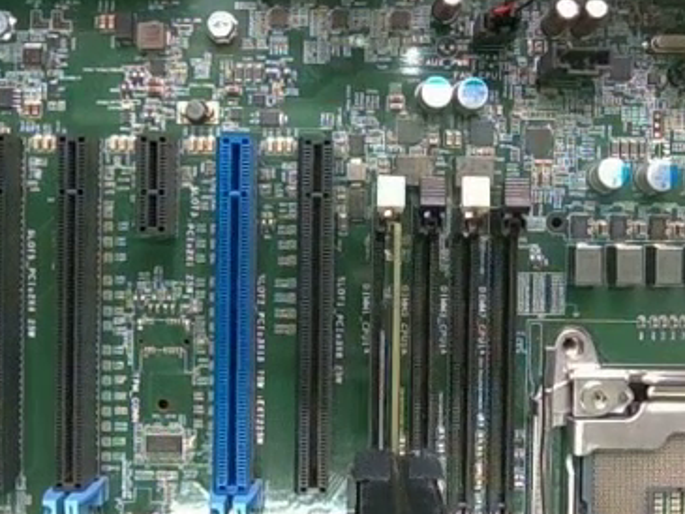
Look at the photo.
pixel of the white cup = No white cup in this image.
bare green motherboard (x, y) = x=318, y=109
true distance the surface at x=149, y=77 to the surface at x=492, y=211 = 3.8 inches.
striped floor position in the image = Can't see any striped floor.
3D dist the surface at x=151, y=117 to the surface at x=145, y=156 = 0.5 inches.
